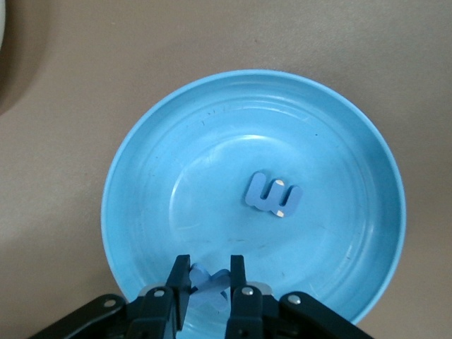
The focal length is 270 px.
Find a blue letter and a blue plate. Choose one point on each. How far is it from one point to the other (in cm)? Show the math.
Blue letter: at (210, 287), depth ≈ 14.5 cm
Blue plate: at (142, 170), depth ≈ 18.5 cm
Difference in the image plane ≈ 7.9 cm
Depth difference = 18.5 - 14.5 = 4.0 cm
Straight-line distance = √(difference in the image plane² + depth difference²) = √(7.9² + 4.0²) = 8.9 cm
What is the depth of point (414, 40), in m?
0.186
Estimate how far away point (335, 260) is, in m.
0.199
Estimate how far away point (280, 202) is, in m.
0.190
